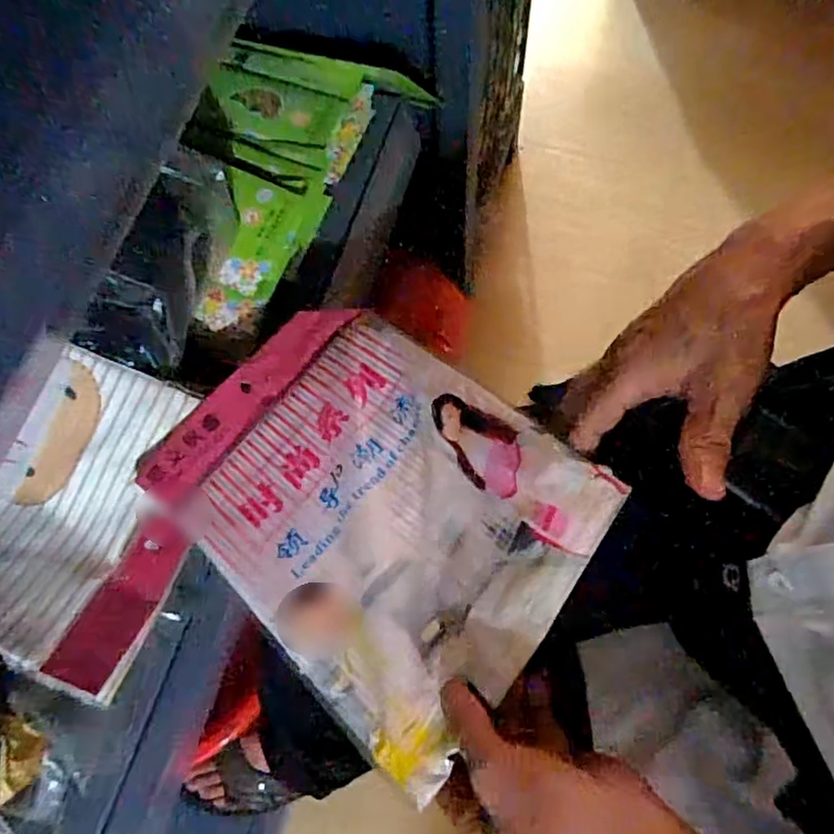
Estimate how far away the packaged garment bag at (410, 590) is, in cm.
44.2
